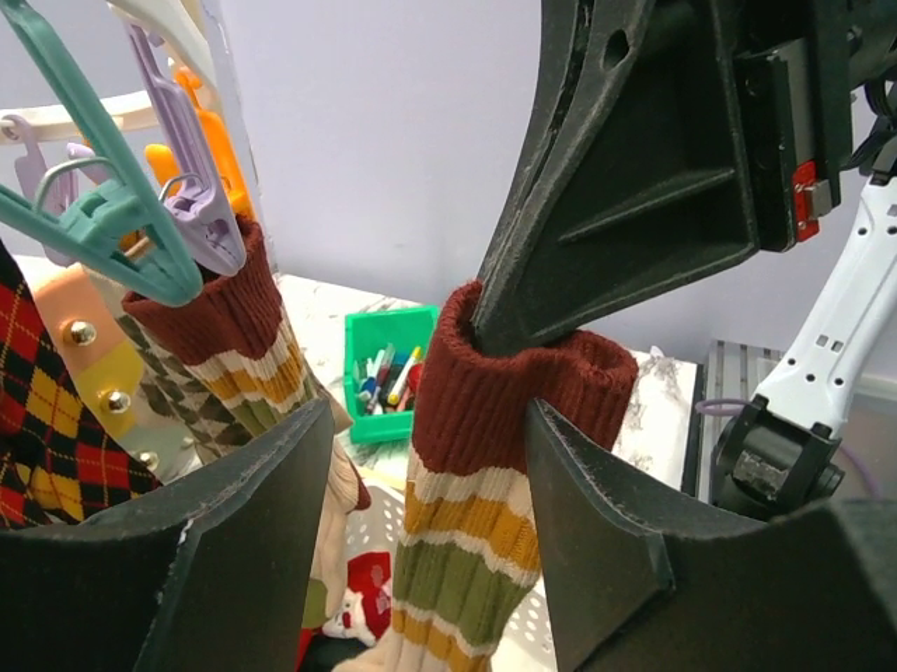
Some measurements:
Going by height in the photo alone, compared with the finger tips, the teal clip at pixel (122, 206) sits higher.
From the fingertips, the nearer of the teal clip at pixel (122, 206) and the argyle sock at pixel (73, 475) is the teal clip.
